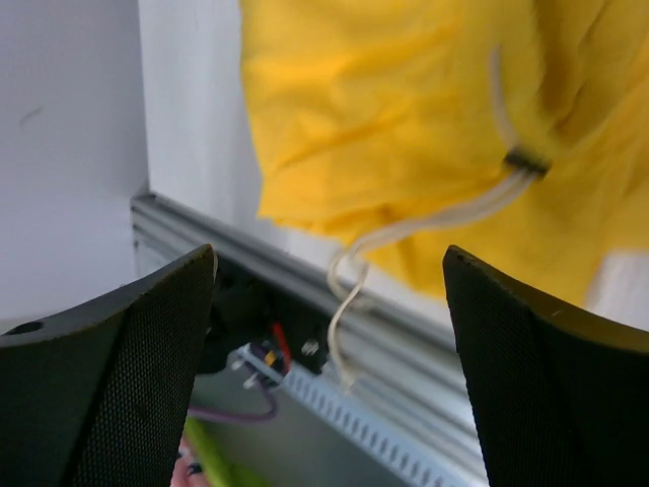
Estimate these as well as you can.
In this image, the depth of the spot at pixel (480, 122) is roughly 0.207 m.
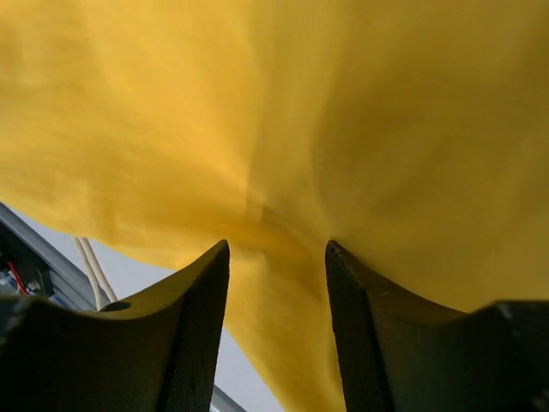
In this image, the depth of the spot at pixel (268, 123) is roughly 0.139 m.
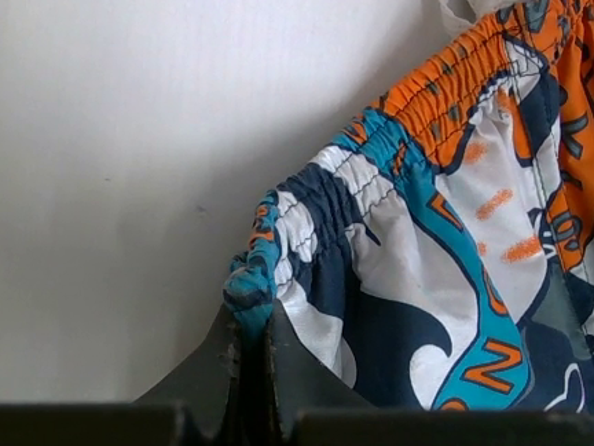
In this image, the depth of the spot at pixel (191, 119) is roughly 0.161 m.
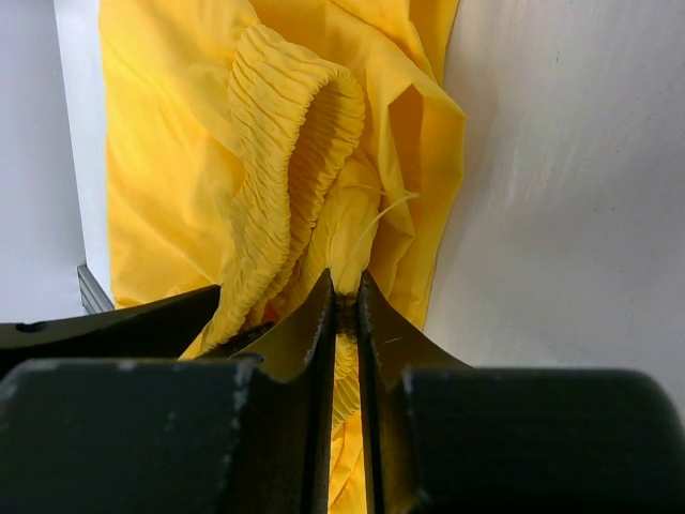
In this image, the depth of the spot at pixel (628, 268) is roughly 0.124 m.
